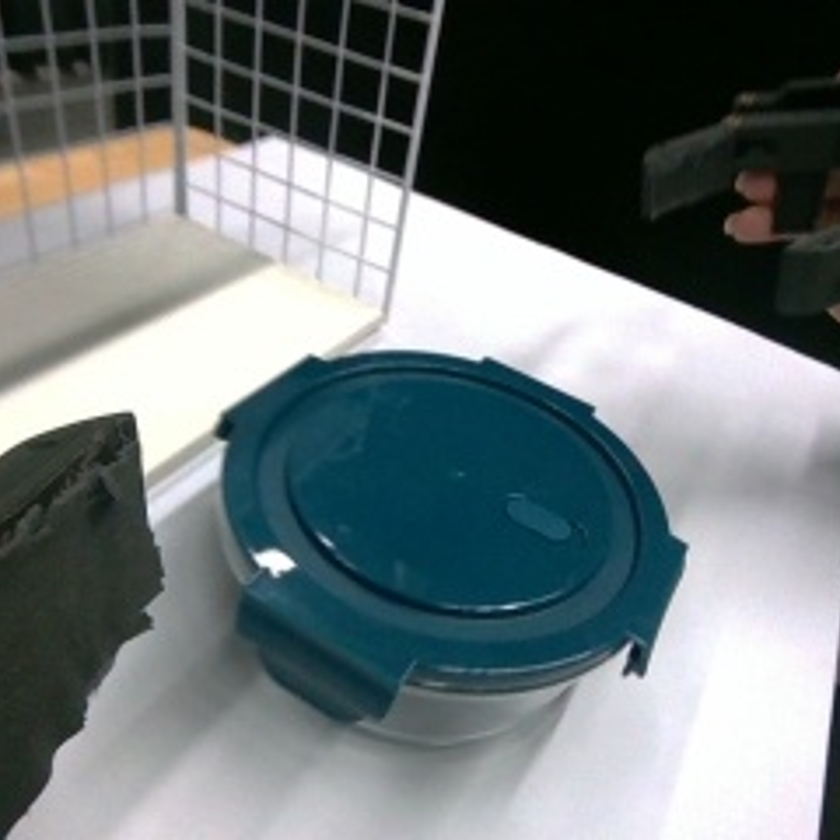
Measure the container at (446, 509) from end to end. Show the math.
Physical size ≈ 14.0 cm
Opposite edges: (234, 568), (665, 518)
Apparent size = sqrt((665 - 234)^2 + (568 - 518)^2) = 434 px
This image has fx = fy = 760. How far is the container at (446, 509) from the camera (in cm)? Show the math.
Distance from the camera = focal length * physical size / apparent size = 760 * 14.0 / 434 = 24.5 cm
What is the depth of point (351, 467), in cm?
24.3
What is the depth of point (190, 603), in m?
0.272
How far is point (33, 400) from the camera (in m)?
0.314
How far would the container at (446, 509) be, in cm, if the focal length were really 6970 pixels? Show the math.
Distance from the camera = focal length * physical size / apparent size = 6970 * 14.0 / 434 = 224.8 cm
